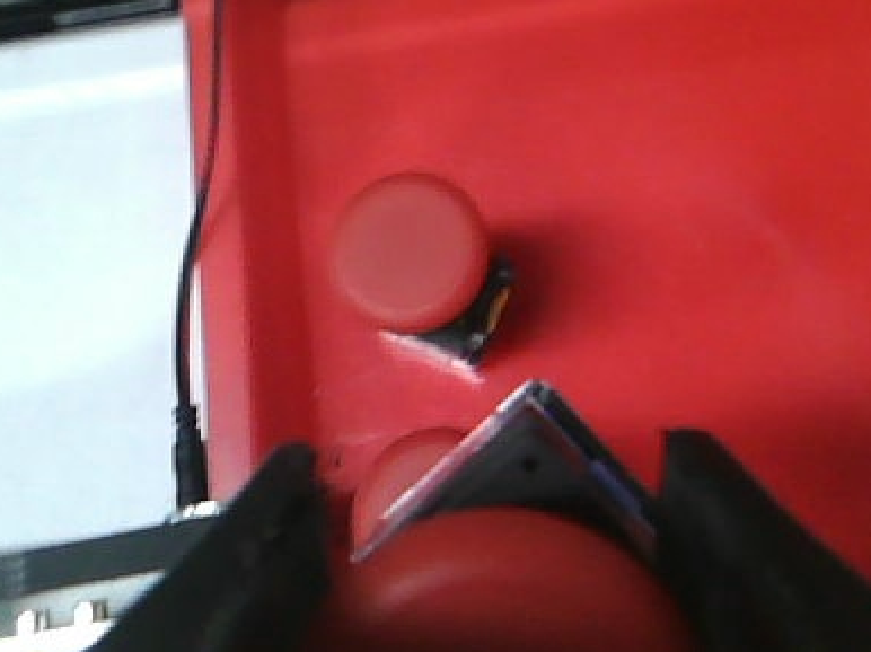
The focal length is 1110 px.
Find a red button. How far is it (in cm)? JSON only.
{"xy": [411, 247], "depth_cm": 26.0}
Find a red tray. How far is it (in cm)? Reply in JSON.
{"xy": [822, 129], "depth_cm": 33.9}
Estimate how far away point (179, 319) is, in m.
0.314
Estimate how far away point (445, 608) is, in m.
0.088
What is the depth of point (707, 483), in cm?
9.8
